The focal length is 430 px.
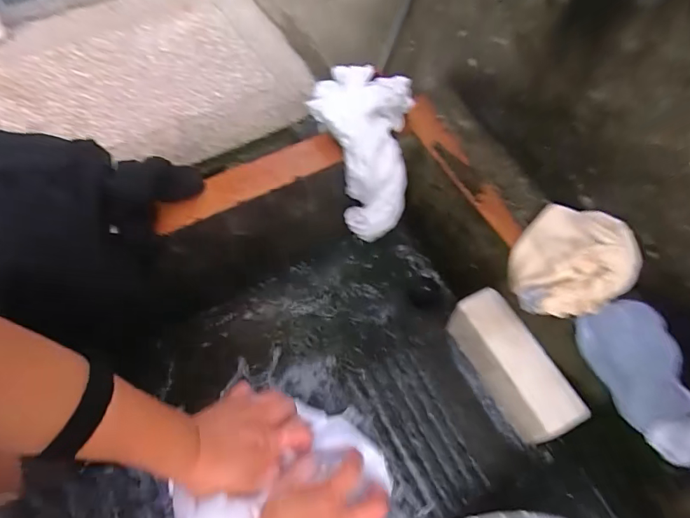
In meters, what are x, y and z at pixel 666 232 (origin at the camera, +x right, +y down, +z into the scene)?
(0.338, -0.028, 0.457)

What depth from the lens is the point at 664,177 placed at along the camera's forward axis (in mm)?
433

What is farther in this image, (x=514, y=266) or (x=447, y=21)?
(x=447, y=21)

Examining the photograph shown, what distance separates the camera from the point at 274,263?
2.398 feet

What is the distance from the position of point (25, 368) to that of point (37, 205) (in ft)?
0.783

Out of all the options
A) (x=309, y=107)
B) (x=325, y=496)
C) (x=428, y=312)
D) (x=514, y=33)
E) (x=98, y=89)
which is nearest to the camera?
(x=325, y=496)

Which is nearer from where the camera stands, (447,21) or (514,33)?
(514,33)

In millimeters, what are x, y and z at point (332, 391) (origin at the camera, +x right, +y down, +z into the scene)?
(-15, 166, 543)

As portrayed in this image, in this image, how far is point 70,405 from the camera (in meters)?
0.303

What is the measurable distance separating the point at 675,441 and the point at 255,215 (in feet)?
1.782

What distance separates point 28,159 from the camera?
1.572 ft

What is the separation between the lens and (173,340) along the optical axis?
0.700 meters

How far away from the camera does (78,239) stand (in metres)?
0.497

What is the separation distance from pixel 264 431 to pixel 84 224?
0.302m

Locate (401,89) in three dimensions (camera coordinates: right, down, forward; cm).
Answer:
(7.9, -23.5, 60.4)

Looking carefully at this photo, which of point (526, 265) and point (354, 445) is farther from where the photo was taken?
point (526, 265)

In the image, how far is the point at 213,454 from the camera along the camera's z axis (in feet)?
1.253

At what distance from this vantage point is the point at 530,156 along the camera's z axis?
1.932 feet

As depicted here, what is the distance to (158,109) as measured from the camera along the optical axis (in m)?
1.436

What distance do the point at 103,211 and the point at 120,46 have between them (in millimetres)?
1401

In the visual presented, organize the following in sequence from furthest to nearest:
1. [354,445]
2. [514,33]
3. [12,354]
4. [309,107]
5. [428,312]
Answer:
1. [428,312]
2. [309,107]
3. [514,33]
4. [354,445]
5. [12,354]

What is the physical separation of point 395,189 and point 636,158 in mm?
286

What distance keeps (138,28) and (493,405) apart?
1.674 m
